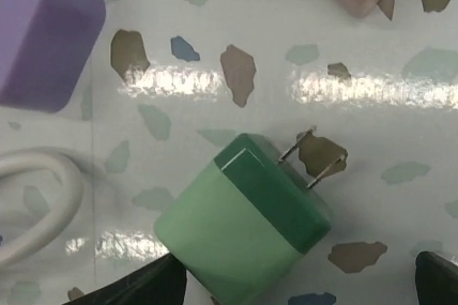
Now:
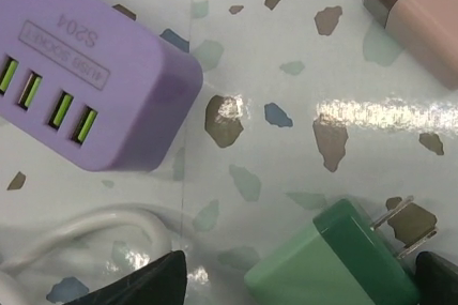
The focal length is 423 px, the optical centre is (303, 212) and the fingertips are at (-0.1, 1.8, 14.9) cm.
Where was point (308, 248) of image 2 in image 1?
[212, 187]
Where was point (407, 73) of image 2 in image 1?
[313, 2]
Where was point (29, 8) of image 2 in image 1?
out of view
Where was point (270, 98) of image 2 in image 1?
[175, 32]
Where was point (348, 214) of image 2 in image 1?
[247, 149]
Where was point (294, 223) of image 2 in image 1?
[204, 162]
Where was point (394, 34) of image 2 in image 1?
out of view
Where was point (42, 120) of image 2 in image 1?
out of view
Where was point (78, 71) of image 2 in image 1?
out of view
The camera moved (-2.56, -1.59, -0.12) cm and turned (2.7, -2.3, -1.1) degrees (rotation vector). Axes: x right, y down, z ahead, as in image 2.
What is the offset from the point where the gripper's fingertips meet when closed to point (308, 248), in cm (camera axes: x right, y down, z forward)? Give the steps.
Match in image 1: (212, 187)
Lens distortion: small
Corrected for the turn = (212, 187) rotated by (-2.7, 2.3, 1.1) degrees = (230, 206)
Disparity in x = 230 − 308 = -78 px
Pixels from centre = 230 − 303 = -73 px
Depth = (focal length × move right − pixels from centre × move ahead) ÷ disparity = (423 × (-2.56) − (-73) × (-0.12)) ÷ (-78) = (-1082.88 − 8.76) ÷ (-78) = -1091.64 ÷ (-78) = 14.0 cm
Right of the camera = (x − centre x) × depth ÷ focal length = (308 − 303) × 14.0 ÷ 423 = 0.2 cm
Down from the camera = (y − centre y) × depth ÷ focal length = (248 − 212) × 14.0 ÷ 423 = 1.2 cm
From the fingertips = (right, down, depth) − fingertips = (0.2, 1.2, 14.0) − (-0.1, 1.8, 14.9) = (0.3, -0.6, -0.9) cm
Between the fingers? maybe
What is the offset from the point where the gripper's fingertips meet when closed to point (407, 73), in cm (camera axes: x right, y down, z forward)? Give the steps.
Match in image 1: (313, 2)
Lens distortion: small
Corrected for the turn = (313, 2) rotated by (-2.7, 2.3, 1.1) degrees = (333, 26)
Disparity in x = 333 − 407 = -74 px
Pixels from centre = 333 − 303 = 30 px
Depth = (focal length × move right − pixels from centre × move ahead) ÷ disparity = (423 × (-2.56) − 30 × (-0.12)) ÷ (-74) = (-1082.88 − (-3.6)) ÷ (-74) = -1079.28 ÷ (-74) = 14.6 cm
Right of the camera = (x − centre x) × depth ÷ focal length = (407 − 303) × 14.6 ÷ 423 = 3.6 cm
Down from the camera = (y − centre y) × depth ÷ focal length = (73 − 212) × 14.6 ÷ 423 = -4.8 cm
From the fingertips = (right, down, depth) − fingertips = (3.6, -4.8, 14.6) − (-0.1, 1.8, 14.9) = (3.7, -6.6, -0.3) cm
Between the fingers? no
